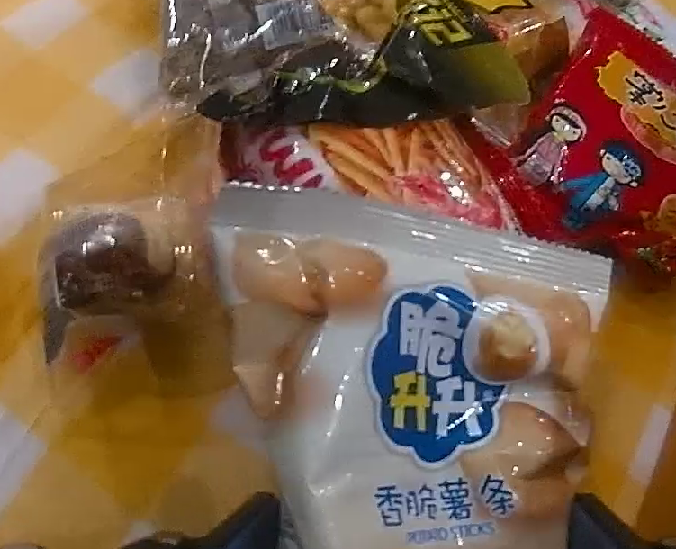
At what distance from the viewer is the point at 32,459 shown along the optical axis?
6.20 inches

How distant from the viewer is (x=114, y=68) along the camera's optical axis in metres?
0.225

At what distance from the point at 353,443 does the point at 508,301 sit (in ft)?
0.139

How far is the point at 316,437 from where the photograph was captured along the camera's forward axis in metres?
0.127

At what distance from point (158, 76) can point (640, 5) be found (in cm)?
25.8

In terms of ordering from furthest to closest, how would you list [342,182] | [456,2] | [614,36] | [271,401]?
[614,36], [456,2], [342,182], [271,401]

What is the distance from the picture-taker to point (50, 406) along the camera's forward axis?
0.543 ft

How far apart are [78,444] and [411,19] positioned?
157 millimetres

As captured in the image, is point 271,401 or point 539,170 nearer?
point 271,401

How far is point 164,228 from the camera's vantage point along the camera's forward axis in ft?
0.522

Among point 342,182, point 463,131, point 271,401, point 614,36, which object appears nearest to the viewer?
point 271,401

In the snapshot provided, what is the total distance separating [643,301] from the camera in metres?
0.227

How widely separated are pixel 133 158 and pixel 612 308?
0.167 metres

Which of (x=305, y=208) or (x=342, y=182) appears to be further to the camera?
(x=342, y=182)

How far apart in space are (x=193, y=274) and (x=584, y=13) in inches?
8.05

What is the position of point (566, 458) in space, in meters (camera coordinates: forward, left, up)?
(0.130, -0.047, -0.038)

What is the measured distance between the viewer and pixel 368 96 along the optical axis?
17.9cm

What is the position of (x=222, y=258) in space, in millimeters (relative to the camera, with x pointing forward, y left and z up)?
(135, 23, 3)

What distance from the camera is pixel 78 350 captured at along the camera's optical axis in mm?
174

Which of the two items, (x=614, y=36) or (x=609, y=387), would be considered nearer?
(x=609, y=387)

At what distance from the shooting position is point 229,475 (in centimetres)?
16.8

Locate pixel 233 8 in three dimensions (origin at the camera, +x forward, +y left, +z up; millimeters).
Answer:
(213, 37, 89)
